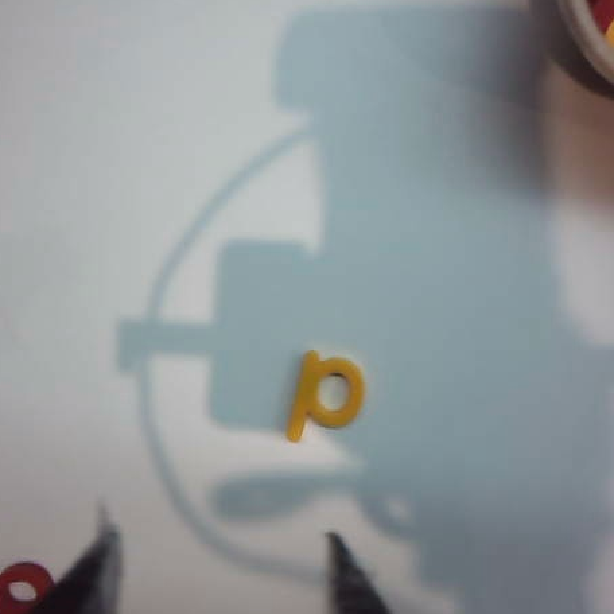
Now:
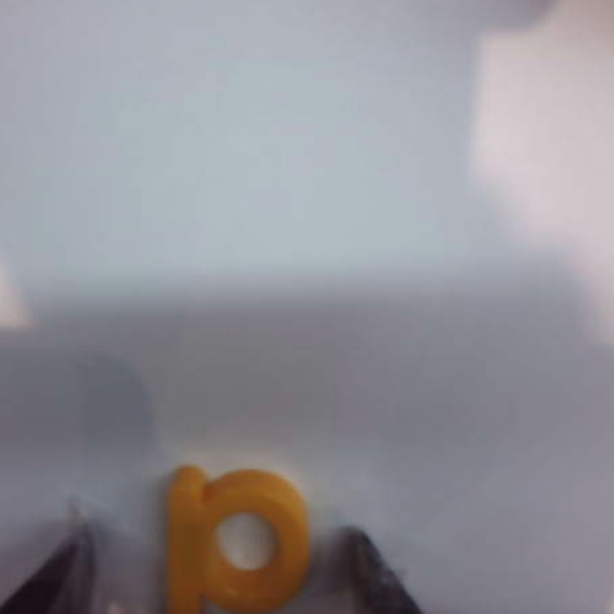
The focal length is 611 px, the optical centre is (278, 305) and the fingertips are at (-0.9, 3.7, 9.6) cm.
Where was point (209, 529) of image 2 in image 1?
[318, 380]
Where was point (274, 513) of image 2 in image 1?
[351, 376]
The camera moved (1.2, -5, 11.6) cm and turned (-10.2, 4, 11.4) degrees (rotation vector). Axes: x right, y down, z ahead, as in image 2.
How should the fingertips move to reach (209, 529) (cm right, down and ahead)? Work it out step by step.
Match in image 1: (318, 380)
Lens distortion: small
With the camera's turn undone = (318, 380) rotated by (10.2, -4, -11.4) degrees = (279, 266)
Disparity in y = 266 − 529 = -263 px
Pixels from centre = 266 − 305 = -39 px
Depth = (focal length × move down − pixels from centre × move ahead) / disparity = (611 × (-5) − (-39) × 11.6) / (-263) = (-3055 − (-452.4)) / (-263) = -2602.6 / (-263) = 9.9 cm
Right of the camera = (x − centre x) × depth / focal length = (209 − 278) × 9.9 / 611 = -1.1 cm
Down from the camera = (y − centre y) × depth / focal length = (529 − 305) × 9.9 / 611 = 3.6 cm
From the fingertips = (right, down, depth) − fingertips = (-1.1, 3.6, 9.9) − (-0.9, 3.7, 9.6) = (-0.2, -0.1, 0.3) cm
Between the fingers? yes
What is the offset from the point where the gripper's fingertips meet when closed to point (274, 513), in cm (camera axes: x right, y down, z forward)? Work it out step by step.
Match in image 1: (351, 376)
Lens distortion: small
With the camera's turn undone = (351, 376) rotated by (10.2, -4, -11.4) degrees = (310, 256)
Disparity in y = 256 − 513 = -257 px
Pixels from centre = 256 − 305 = -49 px
Depth = (focal length × move down − pixels from centre × move ahead) / disparity = (611 × (-5) − (-49) × 11.6) / (-257) = (-3055 − (-568.4)) / (-257) = -2486.6 / (-257) = 9.7 cm
Right of the camera = (x − centre x) × depth / focal length = (274 − 278) × 9.7 / 611 = -0.1 cm
Down from the camera = (y − centre y) × depth / focal length = (513 − 305) × 9.7 / 611 = 3.3 cm
From the fingertips = (right, down, depth) − fingertips = (-0.1, 3.3, 9.7) − (-0.9, 3.7, 9.6) = (0.8, -0.4, 0.1) cm
Between the fingers? yes
